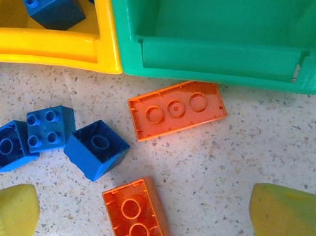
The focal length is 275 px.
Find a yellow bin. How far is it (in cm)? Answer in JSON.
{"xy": [40, 42], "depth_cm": 19.5}
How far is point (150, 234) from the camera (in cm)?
17.6
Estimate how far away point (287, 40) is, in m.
0.19
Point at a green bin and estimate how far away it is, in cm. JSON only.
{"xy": [223, 59], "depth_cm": 16.2}
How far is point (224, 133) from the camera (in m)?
0.19
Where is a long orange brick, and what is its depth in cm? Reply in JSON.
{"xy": [137, 223], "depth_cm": 17.6}
